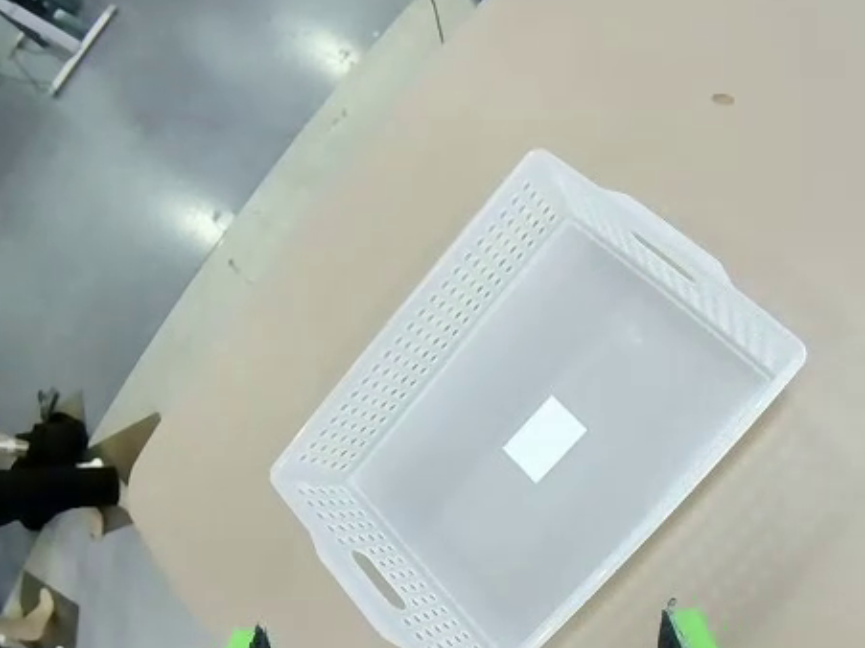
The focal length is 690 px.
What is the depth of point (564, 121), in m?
0.487
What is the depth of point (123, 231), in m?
2.026
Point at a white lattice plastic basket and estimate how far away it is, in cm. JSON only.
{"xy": [576, 363], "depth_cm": 46.5}
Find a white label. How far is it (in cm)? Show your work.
Position in the image: (551, 430)
Endpoints: (519, 464), (570, 413)
Size in pixels = √((570 - 519)² + (464 - 413)²) = 72 px
Real size ≈ 5.0 cm
Depth = focal length × real size / size in pixels = 690 × 5.0 / 72 = 47.9 cm
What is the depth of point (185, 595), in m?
0.589
